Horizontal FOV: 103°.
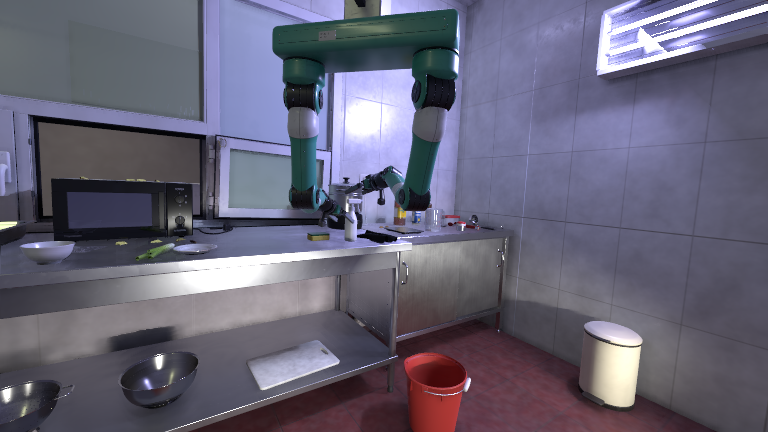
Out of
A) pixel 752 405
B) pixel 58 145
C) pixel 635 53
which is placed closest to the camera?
pixel 752 405

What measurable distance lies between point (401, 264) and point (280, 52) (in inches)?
48.83

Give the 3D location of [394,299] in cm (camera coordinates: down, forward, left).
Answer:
(42.5, 157.4, -5.3)

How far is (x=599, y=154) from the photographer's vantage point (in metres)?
1.836

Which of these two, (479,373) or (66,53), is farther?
(479,373)

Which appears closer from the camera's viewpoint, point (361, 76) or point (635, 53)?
point (635, 53)

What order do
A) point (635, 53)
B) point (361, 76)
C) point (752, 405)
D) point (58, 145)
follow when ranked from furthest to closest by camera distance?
1. point (58, 145)
2. point (361, 76)
3. point (635, 53)
4. point (752, 405)

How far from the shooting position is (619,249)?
5.770ft

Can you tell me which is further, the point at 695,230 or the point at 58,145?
the point at 58,145

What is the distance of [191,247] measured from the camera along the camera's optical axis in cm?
117.0

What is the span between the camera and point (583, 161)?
1.909m

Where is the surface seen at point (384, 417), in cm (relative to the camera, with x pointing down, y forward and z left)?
(94.2, 144.5, -0.2)

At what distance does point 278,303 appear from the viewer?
6.578ft

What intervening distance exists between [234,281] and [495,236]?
1.700 metres

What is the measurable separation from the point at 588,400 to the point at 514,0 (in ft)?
8.695

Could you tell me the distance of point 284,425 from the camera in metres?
1.371

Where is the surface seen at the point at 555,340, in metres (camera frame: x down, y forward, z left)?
(0.832, 2.066, -1.146)

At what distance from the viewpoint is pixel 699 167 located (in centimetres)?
148.5

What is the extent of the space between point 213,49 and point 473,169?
199.6 cm

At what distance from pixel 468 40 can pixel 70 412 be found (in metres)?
3.278

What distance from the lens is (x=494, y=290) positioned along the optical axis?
2334mm

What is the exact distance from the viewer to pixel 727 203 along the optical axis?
141.1cm

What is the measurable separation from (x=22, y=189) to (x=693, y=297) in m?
3.122
